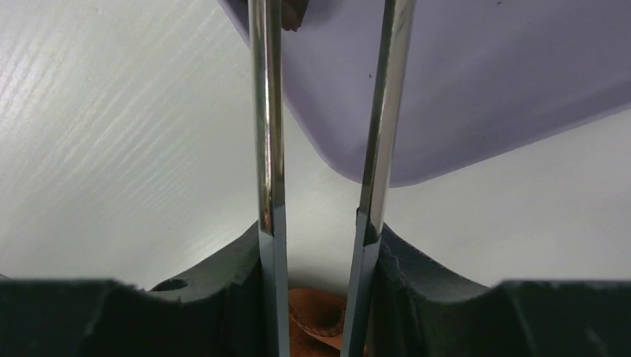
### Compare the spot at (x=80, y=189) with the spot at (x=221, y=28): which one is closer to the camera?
The spot at (x=221, y=28).

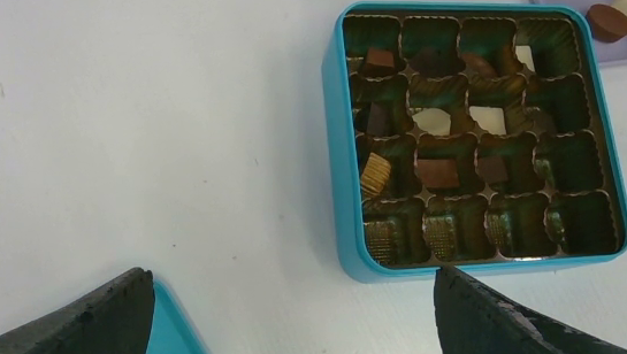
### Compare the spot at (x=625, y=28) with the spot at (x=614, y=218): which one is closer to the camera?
The spot at (x=614, y=218).

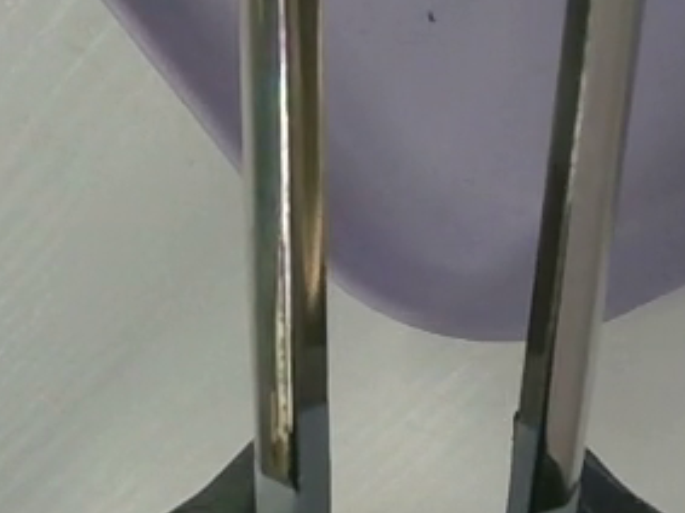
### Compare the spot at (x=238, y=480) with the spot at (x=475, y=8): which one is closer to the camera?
The spot at (x=238, y=480).

